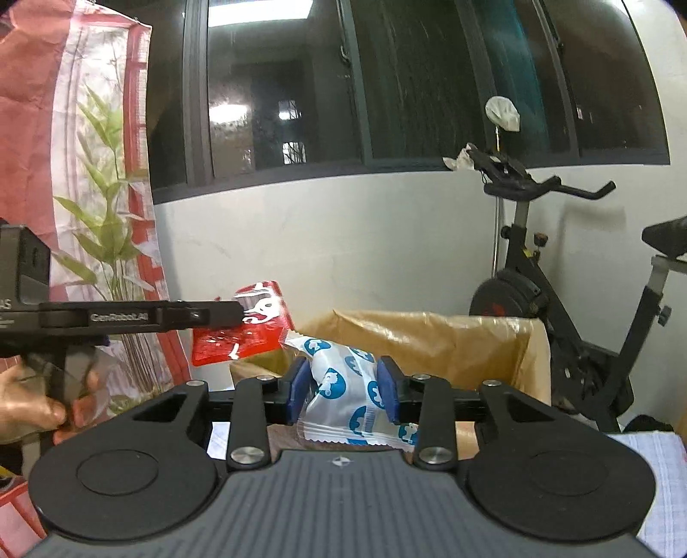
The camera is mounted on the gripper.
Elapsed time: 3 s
**What's the depth to point <485, 262>? (Unit: mm) Roughly is fine.**
approx. 1429 mm

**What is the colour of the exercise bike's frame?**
The frame of the exercise bike is black.

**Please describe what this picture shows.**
A gripper holds a small patterned packet in front of an open brown container, while a second hand-held gripper is visible at the left and an exercise bike stands by a wall with windows.

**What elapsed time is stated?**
3 seconds.

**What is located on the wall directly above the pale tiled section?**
A row of dark-framed windows.

**Please report the distance between the lens and point <599, 330>. (Unit: mm) Roughly is fine.**
approx. 911 mm

**i need the depth for the white-and-blue packet located at <348, 394>
(Unit: mm) Roughly is fine.**
approx. 127 mm

